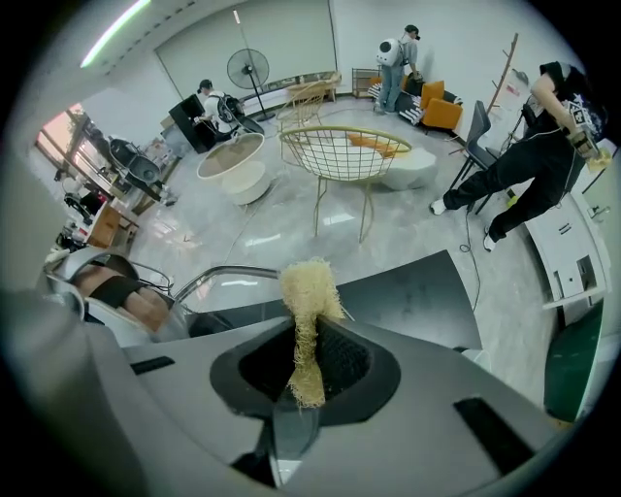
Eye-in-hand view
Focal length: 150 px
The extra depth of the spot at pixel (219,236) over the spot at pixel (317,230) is 17.5 cm.
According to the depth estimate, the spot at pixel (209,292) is 102.0 cm from the camera.
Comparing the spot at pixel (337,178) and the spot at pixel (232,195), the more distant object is the spot at pixel (232,195).
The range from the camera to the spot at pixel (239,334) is 6.6 cm.
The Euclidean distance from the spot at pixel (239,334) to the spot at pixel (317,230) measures 100.7 cm.
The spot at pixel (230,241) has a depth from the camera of 117.7 cm.
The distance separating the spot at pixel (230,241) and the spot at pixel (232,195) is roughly 39.8 cm.
